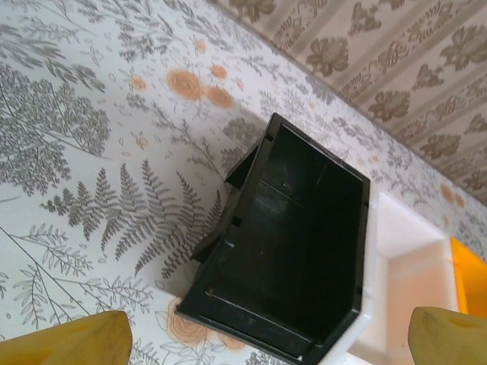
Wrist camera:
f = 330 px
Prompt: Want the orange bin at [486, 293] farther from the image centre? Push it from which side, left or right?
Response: left

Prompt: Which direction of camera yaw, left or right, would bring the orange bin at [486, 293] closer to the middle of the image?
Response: right

